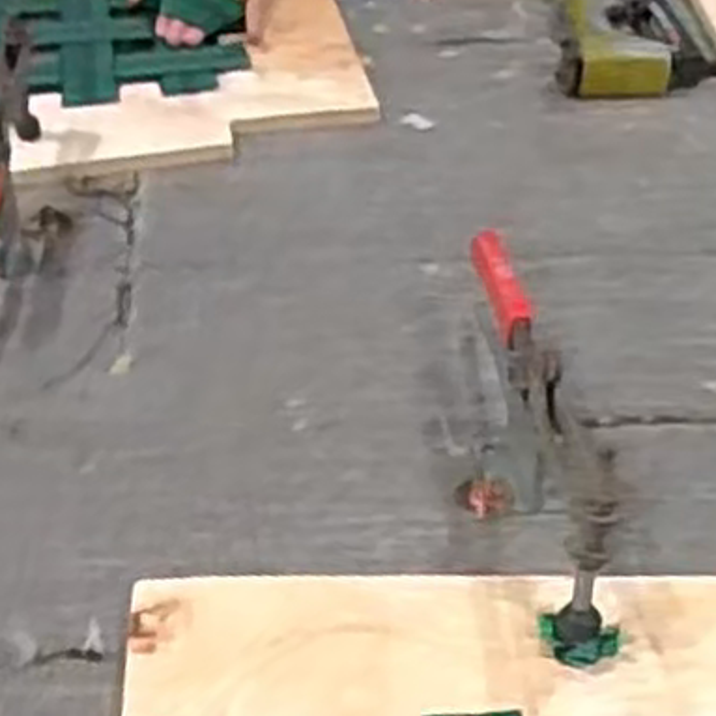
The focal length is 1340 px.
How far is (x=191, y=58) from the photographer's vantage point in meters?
1.189

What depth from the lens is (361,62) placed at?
1197 millimetres

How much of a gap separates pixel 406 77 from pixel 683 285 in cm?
36.7

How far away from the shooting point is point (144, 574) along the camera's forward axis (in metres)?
0.722

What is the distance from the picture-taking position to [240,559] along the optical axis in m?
0.741

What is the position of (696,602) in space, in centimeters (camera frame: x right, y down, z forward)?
(17.7, 12.8, 69.4)

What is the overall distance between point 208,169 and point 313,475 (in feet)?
1.179

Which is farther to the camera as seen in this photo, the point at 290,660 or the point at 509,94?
the point at 509,94

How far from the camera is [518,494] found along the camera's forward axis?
2.510 ft

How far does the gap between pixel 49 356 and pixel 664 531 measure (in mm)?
408

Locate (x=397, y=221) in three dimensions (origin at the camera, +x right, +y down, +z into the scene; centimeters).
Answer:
(3.0, -10.2, 101.2)

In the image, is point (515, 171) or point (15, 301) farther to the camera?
point (515, 171)

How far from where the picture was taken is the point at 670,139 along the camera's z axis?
111.0 cm

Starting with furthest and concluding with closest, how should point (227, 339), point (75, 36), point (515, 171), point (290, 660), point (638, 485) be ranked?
point (75, 36) → point (515, 171) → point (227, 339) → point (638, 485) → point (290, 660)

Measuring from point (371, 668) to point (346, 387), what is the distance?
23.9cm

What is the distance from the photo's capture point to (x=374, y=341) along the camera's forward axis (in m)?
0.891

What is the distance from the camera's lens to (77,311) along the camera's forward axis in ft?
3.012

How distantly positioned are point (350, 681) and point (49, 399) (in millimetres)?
305

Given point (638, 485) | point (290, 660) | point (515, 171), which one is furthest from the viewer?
point (515, 171)

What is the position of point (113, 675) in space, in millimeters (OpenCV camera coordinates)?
(-122, 158, 667)

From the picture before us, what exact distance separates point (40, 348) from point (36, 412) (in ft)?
0.202

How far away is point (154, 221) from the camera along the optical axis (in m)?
1.012

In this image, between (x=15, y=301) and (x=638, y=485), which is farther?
(x=15, y=301)
